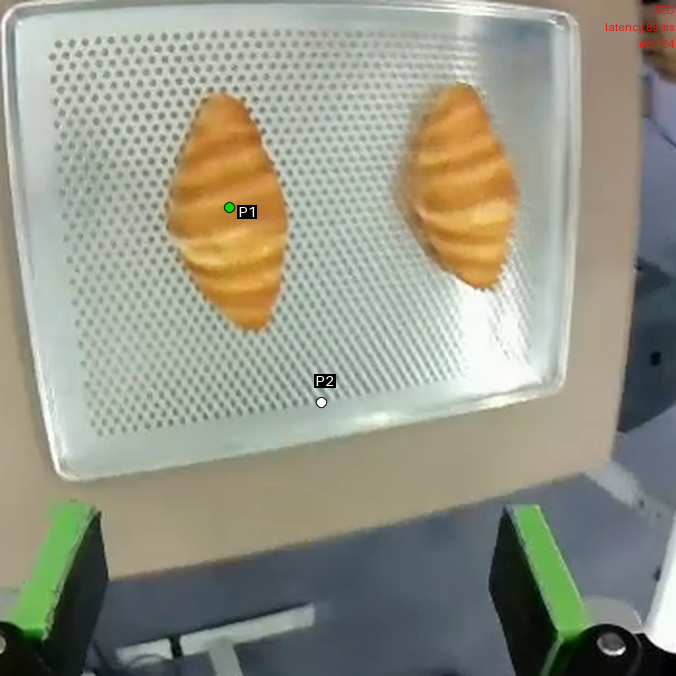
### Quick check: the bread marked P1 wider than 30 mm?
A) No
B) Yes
B) Yes

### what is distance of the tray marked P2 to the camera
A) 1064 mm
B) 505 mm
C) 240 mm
B) 505 mm

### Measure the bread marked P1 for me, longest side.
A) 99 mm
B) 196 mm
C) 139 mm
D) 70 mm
C) 139 mm

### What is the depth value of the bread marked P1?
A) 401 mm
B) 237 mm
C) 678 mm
A) 401 mm

